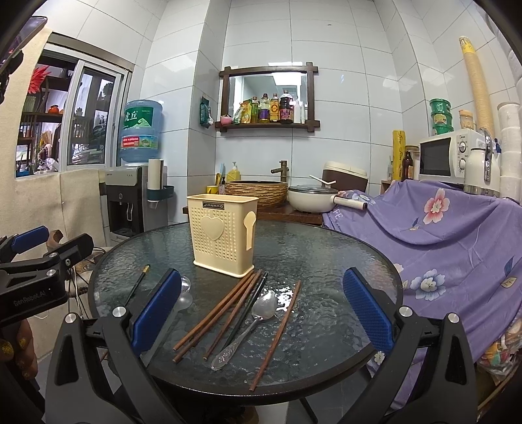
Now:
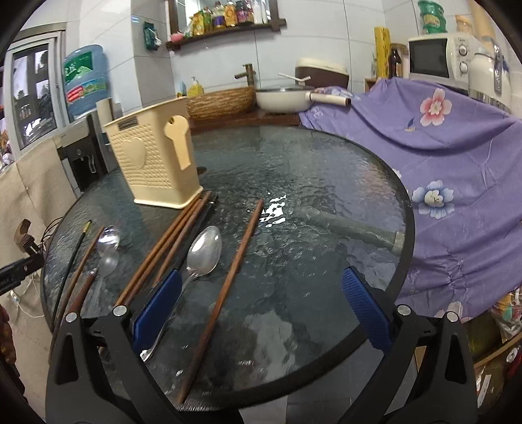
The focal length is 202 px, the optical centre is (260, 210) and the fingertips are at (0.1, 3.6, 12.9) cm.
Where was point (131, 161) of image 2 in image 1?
[206, 233]
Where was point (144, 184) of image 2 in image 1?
[210, 253]
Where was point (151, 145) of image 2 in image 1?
[230, 227]
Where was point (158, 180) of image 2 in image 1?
[226, 253]
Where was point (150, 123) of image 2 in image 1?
[235, 212]
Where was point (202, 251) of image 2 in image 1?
[266, 305]
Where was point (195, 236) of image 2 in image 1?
[254, 297]
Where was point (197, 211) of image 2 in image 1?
[254, 282]
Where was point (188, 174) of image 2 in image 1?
[248, 254]
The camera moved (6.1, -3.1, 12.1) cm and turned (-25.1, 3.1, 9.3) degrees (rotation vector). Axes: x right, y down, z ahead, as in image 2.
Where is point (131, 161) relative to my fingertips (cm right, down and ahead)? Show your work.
In image 1: (206, 233)
Lens distortion: too large to triangulate
Depth by eye: about 25.7 cm
Right of the camera: about -19.9 cm
Down from the camera: about -7.6 cm
Offset = (right, down, depth) - fingertips = (-19.9, -7.6, 25.7) - (0.1, 3.6, 12.9) = (-20.0, -11.2, 12.8) cm
Would the fingertips close on that exact spot? no
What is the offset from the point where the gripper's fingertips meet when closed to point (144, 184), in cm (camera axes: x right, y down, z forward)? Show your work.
In image 1: (210, 253)
Lens distortion: too large to triangulate
Depth by eye: about 28.5 cm
Right of the camera: about -18.9 cm
Down from the camera: about -4.2 cm
Offset = (right, down, depth) - fingertips = (-18.9, -4.2, 28.5) - (0.1, 3.6, 12.9) = (-19.0, -7.8, 15.6) cm
Would the fingertips close on that exact spot? no
